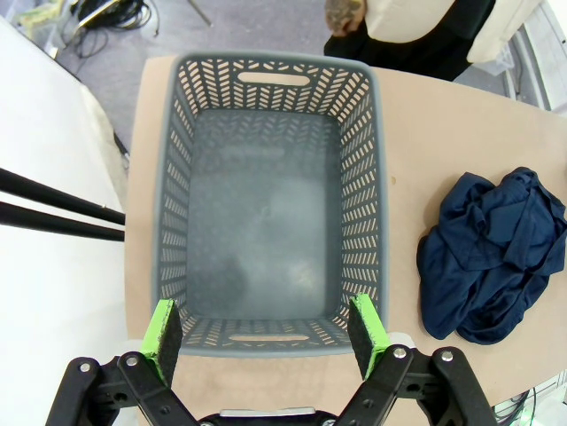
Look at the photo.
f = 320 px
Roughly how much farther back than the spot at pixel (334, 70) is the spot at pixel (166, 39) in millimetres? -> Around 1022 millimeters
If I'm looking through this camera, how far away is the spot at pixel (104, 101) in millimetres? -> Around 1296 millimeters
Tell me the distance between the camera and the spot at pixel (306, 150). Use millimetres. -> Around 433 millimeters
Tell me how far it is between the spot at pixel (104, 101) and the spot at pixel (235, 398). Use millimetres. -> Around 1434 millimeters
Find the distance between the spot at pixel (106, 87) and the camera. Use millimetres. -> Around 1304 millimeters
Depth of the spot at pixel (491, 301) from the viewer in millimetres? -> Around 400 millimeters
What depth would a depth sensor at the camera report for the spot at pixel (235, 398) in millimetres? -> Around 385 millimeters
Distance of the spot at pixel (334, 70) relative to the spot at pixel (106, 87) in millimetres? -> Around 1403 millimeters
